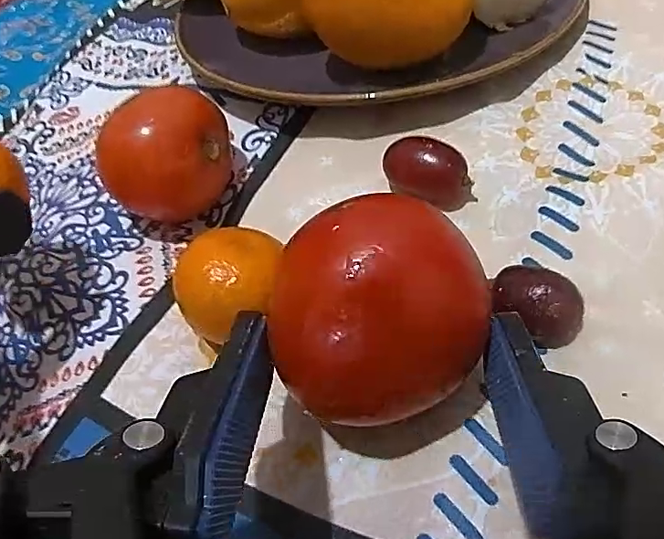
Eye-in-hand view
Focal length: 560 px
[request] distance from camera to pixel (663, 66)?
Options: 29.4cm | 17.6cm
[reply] 17.6cm
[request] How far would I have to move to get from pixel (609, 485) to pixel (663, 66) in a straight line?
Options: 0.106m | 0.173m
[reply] 0.173m
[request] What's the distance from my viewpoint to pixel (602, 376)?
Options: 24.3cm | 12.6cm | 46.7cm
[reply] 12.6cm
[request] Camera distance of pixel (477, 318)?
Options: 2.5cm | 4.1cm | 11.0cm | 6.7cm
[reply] 11.0cm
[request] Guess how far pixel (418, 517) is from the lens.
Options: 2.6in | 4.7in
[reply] 4.7in
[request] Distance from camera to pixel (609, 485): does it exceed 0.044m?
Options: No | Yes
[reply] Yes
